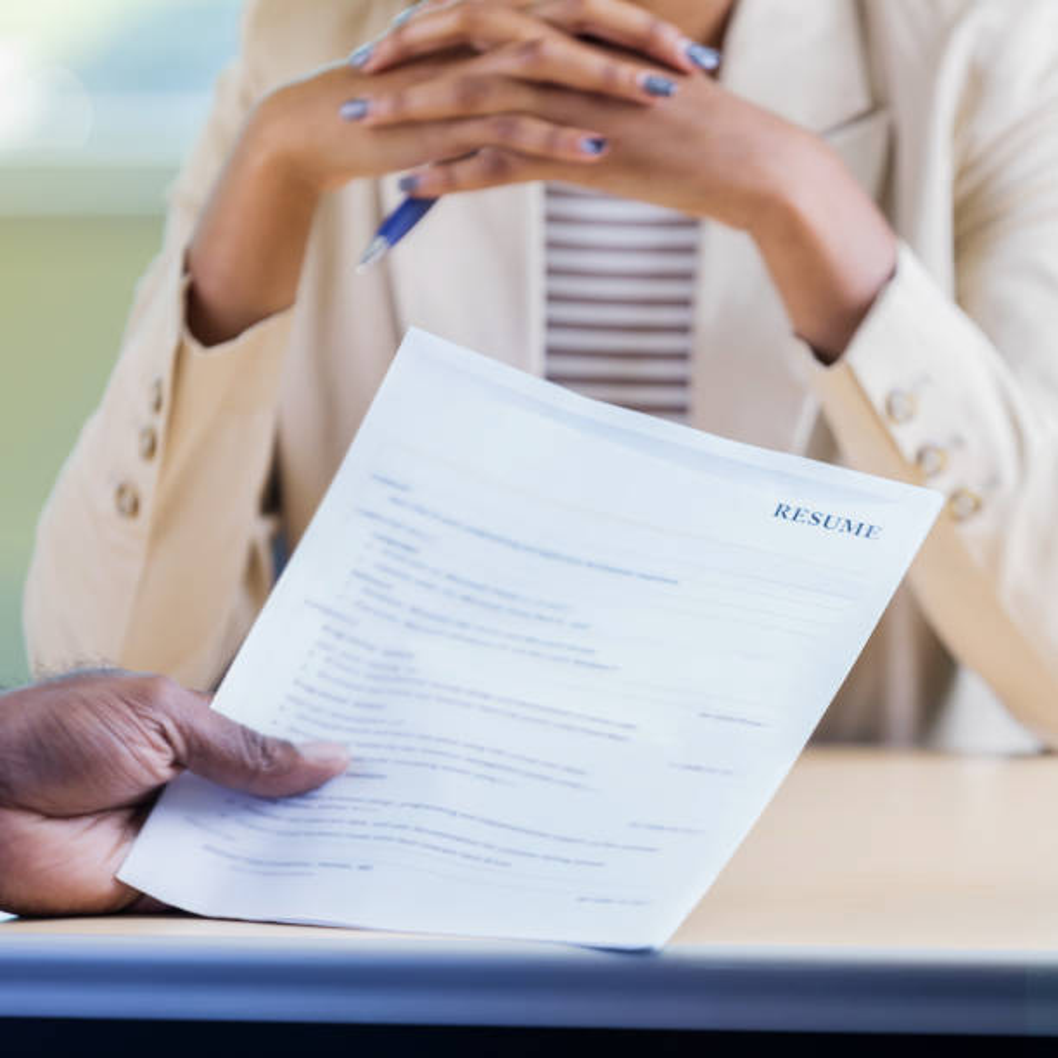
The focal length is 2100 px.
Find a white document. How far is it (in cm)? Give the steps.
Position in the image: (536, 662)
Edge pixels: (135, 884), (924, 490)
Span in pixels = √((924 - 135)² + (884 - 490)²) = 882 px
Physical span ≈ 32.3 cm
Distance = focal length · physical span / span in pixels = 2100 · 32.3 / 882 = 76.9 cm
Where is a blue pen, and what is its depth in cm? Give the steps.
Position in the image: (395, 230)
Edge pixels: (356, 270), (424, 199)
Span in pixels = √((424 - 356)² + (270 - 199)²) = 98 px
Physical span ≈ 4.9 cm
Distance = focal length · physical span / span in pixels = 2100 · 4.9 / 98 = 105.0 cm
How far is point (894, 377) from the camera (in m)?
1.035
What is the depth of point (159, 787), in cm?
79.3
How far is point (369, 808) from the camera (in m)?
0.778
